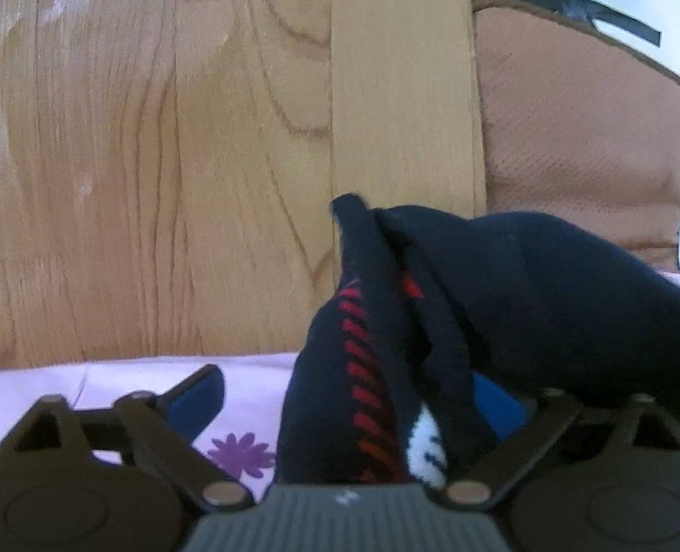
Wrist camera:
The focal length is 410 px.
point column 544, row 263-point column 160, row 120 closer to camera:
Point column 544, row 263
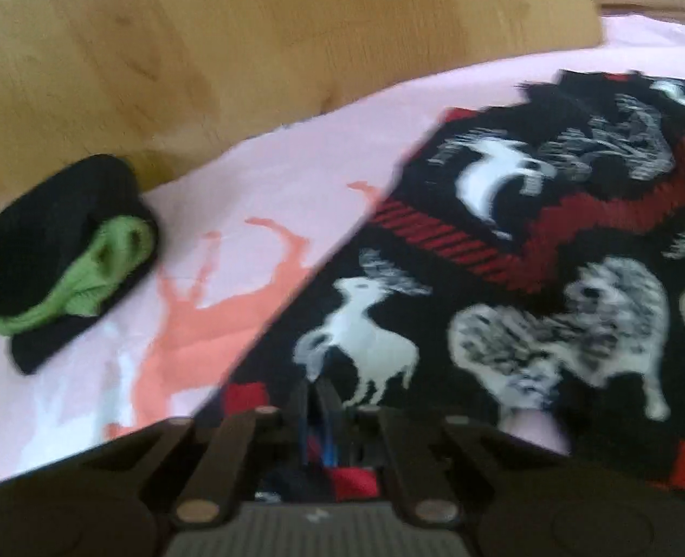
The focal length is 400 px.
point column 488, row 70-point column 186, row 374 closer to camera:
Point column 186, row 374
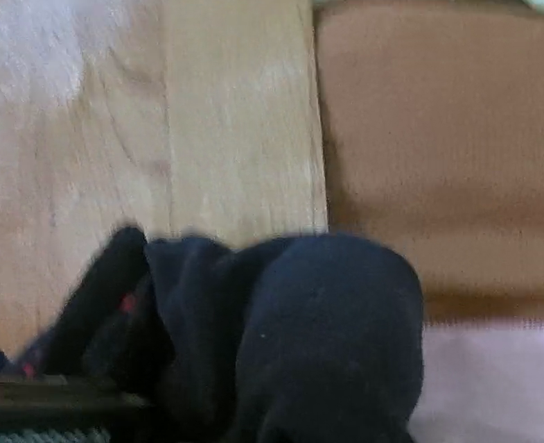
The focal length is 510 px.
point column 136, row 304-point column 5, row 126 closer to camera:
Point column 136, row 304
